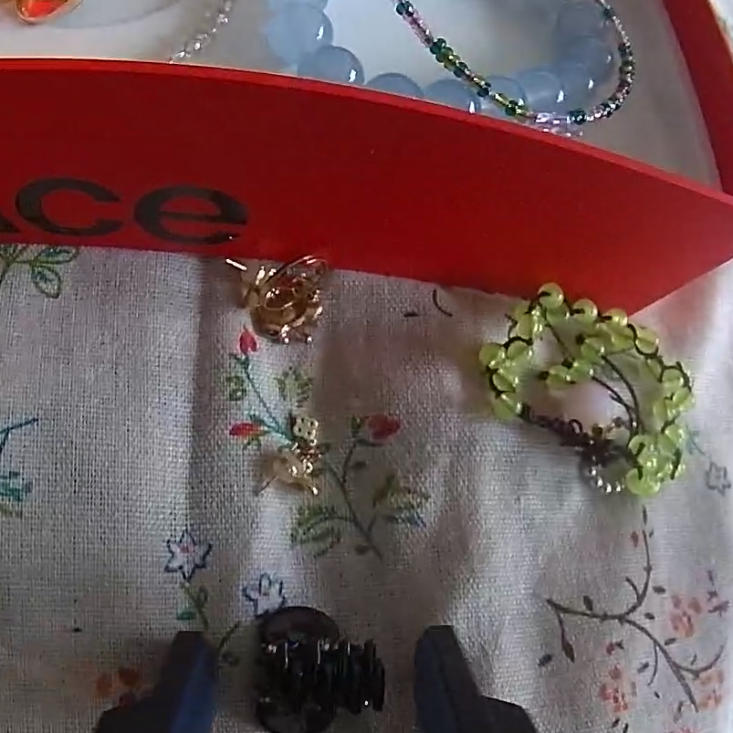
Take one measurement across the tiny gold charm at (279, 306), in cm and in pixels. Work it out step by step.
Physical span: about 1.7 cm
Opposite edges: (277, 266), (281, 342)
Span in the image = sqrt((281 - 277)^2 + (342 - 266)^2) = 76 px
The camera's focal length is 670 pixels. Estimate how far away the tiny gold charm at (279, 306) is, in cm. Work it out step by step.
Depth = focal length * physical span / span in the image = 670 * 1.7 / 76 = 15.0 cm
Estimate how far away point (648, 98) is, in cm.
11.8
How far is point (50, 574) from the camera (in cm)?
11.6
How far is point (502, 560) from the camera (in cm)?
13.5
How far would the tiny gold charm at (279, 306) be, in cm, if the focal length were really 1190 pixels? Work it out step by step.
Depth = focal length * physical span / span in the image = 1190 * 1.7 / 76 = 26.6 cm
